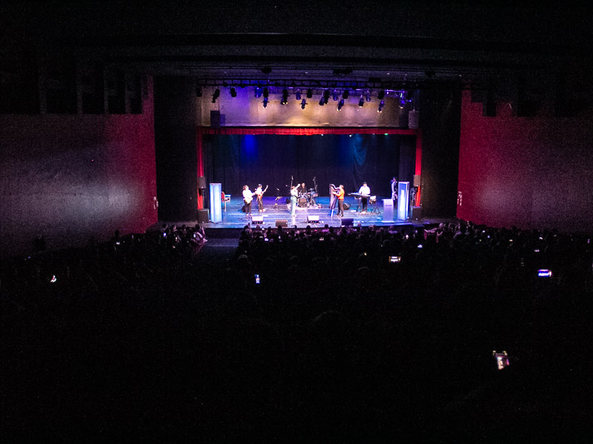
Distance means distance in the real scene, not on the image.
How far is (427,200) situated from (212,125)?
8.89 metres

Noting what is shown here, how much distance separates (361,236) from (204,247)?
5981mm

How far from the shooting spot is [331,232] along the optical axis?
1105cm

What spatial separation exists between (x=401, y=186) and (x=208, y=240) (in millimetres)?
7506

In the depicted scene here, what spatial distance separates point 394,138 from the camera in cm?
2418

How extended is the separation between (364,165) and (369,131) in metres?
6.09

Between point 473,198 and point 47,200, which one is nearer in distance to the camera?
point 47,200

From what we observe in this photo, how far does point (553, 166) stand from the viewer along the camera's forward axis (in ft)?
43.3

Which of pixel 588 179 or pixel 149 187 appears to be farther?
pixel 149 187

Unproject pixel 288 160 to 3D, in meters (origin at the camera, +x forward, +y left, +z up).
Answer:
(24.17, 0.42, 3.14)

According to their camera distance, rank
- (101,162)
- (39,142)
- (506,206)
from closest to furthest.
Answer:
(39,142)
(101,162)
(506,206)

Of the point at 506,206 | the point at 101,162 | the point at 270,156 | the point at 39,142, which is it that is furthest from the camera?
the point at 270,156

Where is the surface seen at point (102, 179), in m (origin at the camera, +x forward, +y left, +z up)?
(12.99, 5.26, 1.15)

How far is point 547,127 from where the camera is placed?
13.3 m

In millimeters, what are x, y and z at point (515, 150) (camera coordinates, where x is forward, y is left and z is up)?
(14963, -6944, 2280)

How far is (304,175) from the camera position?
961 inches

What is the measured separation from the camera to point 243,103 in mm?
17966

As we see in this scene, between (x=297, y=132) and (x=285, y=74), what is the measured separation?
2.58 metres

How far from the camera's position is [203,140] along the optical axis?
18342 mm

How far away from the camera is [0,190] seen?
9314 millimetres

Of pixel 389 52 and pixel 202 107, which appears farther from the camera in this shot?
pixel 202 107

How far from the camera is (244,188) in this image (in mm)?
18592

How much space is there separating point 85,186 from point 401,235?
7979 mm
